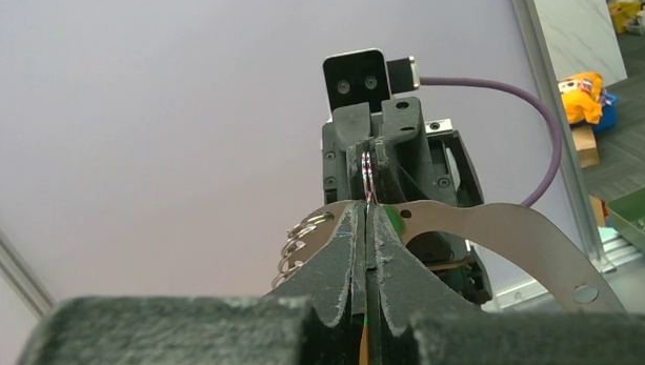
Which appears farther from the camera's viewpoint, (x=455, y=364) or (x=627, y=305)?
(x=627, y=305)

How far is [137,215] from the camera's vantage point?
0.87 metres

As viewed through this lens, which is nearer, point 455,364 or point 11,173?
point 455,364

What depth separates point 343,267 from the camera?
93 millimetres

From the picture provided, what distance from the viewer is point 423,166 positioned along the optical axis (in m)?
0.23

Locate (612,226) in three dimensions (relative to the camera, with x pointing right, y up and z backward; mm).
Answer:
(587, -91, -865)

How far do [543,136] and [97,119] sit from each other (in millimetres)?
768

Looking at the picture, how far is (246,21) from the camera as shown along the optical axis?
0.72m

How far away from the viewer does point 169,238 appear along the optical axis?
882 mm

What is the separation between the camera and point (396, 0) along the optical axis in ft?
2.28

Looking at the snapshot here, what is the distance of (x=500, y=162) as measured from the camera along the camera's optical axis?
0.78m

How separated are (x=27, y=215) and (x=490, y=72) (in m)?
0.86

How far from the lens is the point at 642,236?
0.76 meters

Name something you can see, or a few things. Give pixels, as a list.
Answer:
- thin ring (367, 177)
- keyring (286, 250)

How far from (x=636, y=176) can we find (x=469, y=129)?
2.15m

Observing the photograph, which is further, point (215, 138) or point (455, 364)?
point (215, 138)

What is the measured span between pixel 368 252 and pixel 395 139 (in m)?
0.13

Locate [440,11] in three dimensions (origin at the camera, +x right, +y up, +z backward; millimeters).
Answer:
(188, 273, -696)
